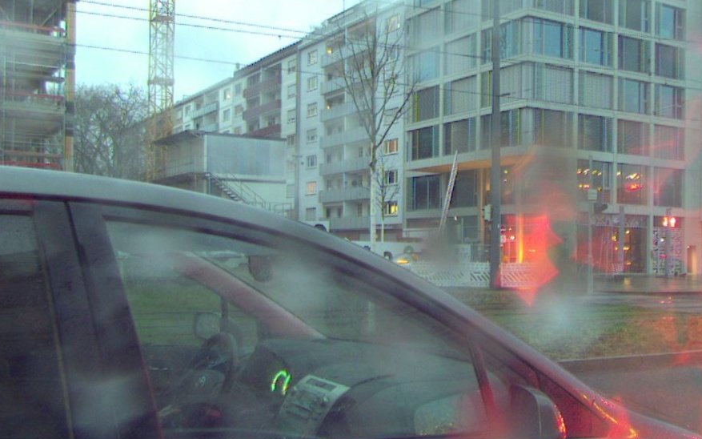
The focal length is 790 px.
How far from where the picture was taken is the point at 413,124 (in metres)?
67.2

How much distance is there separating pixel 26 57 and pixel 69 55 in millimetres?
4139

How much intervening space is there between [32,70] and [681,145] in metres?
49.8

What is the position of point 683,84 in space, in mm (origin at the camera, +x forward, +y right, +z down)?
(65435, 26764, -10423)

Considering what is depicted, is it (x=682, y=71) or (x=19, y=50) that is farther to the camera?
(x=682, y=71)

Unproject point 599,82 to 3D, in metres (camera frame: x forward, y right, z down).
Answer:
(60.38, 18.54, -9.83)

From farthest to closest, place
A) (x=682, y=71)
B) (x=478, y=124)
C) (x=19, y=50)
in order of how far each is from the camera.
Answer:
(x=682, y=71) > (x=478, y=124) > (x=19, y=50)

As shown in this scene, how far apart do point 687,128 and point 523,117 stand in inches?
715

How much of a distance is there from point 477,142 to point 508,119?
11.8 feet

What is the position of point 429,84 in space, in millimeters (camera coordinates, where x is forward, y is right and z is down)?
(64958, 6294, -10557)

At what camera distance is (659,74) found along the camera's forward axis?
63.9 metres

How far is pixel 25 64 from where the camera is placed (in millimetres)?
47797

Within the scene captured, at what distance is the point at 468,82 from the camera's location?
6103 centimetres

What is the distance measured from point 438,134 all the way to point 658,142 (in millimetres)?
17410

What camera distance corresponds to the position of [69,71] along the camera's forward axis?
43.8 metres

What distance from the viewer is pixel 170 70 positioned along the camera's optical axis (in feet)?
216

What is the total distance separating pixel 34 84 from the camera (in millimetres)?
50593

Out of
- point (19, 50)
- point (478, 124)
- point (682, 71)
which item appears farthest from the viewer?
point (682, 71)

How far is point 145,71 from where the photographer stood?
66031mm

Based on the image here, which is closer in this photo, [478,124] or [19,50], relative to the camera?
[19,50]

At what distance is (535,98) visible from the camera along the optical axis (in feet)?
185

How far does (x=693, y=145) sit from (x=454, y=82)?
816 inches
